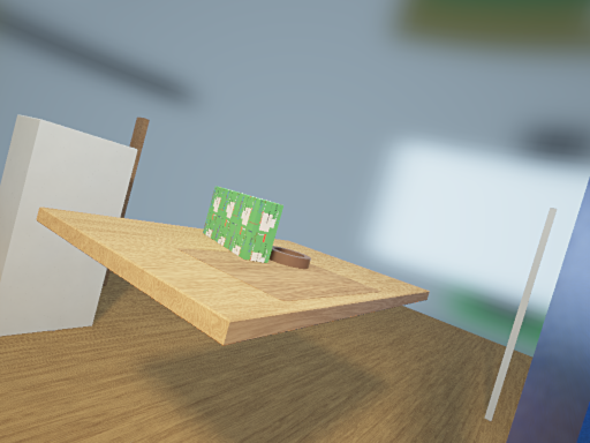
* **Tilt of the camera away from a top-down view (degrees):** 88
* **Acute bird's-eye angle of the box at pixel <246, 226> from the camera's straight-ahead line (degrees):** 35
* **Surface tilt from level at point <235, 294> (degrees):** 0
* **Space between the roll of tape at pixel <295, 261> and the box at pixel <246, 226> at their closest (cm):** 2.9
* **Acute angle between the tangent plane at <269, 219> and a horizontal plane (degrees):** 90
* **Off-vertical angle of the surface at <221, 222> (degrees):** 0
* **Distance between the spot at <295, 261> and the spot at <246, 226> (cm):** 13.8
